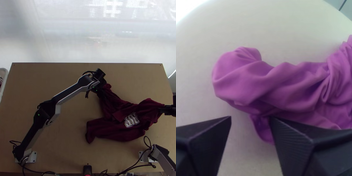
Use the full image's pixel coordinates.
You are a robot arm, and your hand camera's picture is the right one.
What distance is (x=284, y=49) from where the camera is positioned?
18.3cm

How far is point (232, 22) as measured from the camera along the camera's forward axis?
0.624 feet

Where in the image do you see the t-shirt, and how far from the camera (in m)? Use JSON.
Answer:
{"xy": [297, 88], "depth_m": 0.098}

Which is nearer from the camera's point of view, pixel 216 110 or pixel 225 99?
pixel 225 99

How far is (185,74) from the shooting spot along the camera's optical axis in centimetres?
14.7

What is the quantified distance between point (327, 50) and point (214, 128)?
0.785 ft

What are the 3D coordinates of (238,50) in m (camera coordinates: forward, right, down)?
(0.104, -0.024, -0.037)

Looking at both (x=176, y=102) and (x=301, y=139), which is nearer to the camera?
(x=301, y=139)

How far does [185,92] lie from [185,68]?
42mm

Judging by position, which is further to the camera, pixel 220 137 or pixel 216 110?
pixel 216 110

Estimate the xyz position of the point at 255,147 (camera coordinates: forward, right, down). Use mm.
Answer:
(131, -9, 78)

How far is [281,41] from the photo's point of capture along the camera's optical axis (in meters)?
0.188

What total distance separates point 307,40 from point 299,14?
0.303ft

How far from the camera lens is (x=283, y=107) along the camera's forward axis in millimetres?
96

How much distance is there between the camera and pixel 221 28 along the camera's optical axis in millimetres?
182

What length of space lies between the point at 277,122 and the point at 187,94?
0.133 meters

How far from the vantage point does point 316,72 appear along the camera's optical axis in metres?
0.125

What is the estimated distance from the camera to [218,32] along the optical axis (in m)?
0.179
